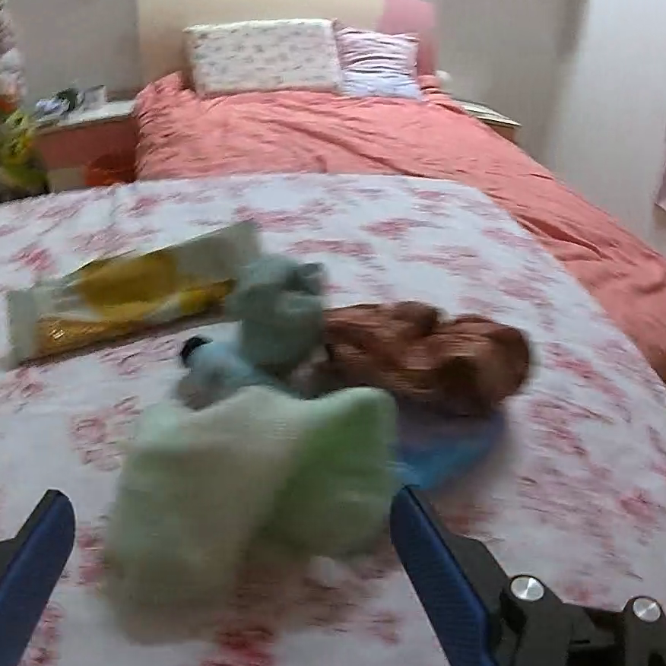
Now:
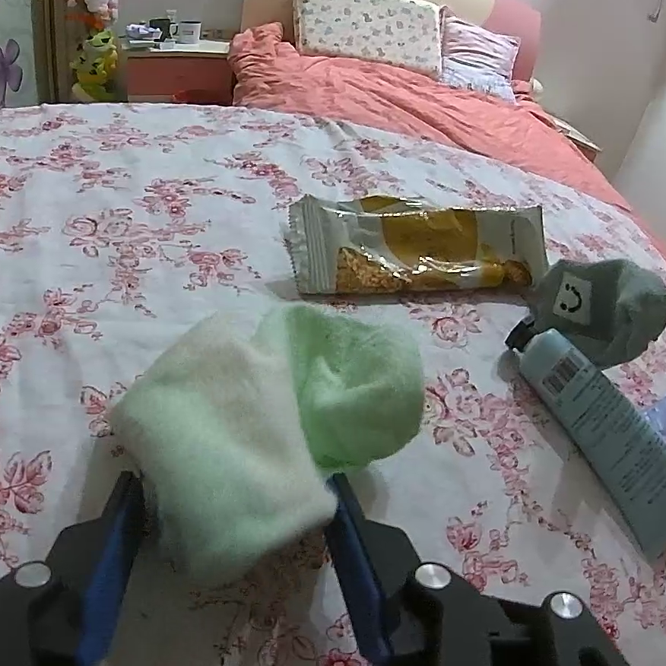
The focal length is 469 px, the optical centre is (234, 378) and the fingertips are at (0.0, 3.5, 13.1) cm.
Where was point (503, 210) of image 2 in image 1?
[198, 242]
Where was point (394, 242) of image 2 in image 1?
[96, 299]
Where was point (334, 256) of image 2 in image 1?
[35, 327]
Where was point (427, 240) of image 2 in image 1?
[122, 291]
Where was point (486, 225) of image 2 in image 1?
[181, 261]
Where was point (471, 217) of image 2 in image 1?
[166, 256]
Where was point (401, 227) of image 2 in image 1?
[100, 285]
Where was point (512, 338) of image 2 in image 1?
[185, 359]
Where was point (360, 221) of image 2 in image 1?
[61, 293]
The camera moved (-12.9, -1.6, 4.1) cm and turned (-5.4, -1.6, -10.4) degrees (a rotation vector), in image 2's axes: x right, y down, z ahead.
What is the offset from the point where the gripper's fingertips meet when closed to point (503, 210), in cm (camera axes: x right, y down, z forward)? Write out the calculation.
In image 1: (198, 242)
Lens distortion: too large to triangulate
Depth ~ 19.5 cm
Right of the camera ~ 13.4 cm
Down from the camera ~ -8.4 cm
From the fingertips = (right, down, depth) - fingertips = (13.4, -8.4, 19.5) - (0.0, 3.5, 13.1) = (13.4, -11.9, 6.4) cm
Would closing now pinch that exact spot? no
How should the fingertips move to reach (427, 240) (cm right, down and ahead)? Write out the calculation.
In image 1: (122, 291)
Lens distortion: too large to triangulate
Depth ~ 19.5 cm
Right of the camera ~ 8.8 cm
Down from the camera ~ -6.3 cm
From the fingertips = (right, down, depth) - fingertips = (8.8, -6.3, 19.5) - (0.0, 3.5, 13.1) = (8.8, -9.8, 6.4) cm
Would closing now pinch that exact spot? no
